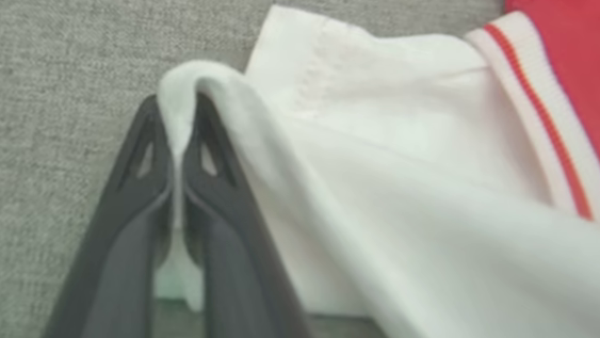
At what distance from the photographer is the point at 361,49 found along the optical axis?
0.400 ft

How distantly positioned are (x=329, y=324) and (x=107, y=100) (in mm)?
62

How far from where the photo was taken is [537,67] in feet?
0.429

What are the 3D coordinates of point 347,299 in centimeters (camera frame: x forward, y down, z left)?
(10.9, 2.4, -0.8)

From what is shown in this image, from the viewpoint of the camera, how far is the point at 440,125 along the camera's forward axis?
126 mm

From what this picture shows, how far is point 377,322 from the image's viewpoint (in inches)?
4.29

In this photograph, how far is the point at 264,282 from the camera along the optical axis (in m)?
0.070

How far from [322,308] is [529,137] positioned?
0.057 metres

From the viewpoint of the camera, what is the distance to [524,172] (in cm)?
12.7

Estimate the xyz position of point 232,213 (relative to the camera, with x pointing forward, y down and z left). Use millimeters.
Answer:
(76, 6, 9)

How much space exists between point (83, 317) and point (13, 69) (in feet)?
0.225

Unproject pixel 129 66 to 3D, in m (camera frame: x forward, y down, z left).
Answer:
(0.111, -0.022, 0.037)

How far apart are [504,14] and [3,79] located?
0.416 ft

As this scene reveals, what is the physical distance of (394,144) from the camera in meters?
0.121

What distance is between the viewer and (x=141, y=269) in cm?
6.7

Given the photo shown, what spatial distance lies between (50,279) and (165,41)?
0.058 meters

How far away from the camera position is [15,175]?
9.5cm
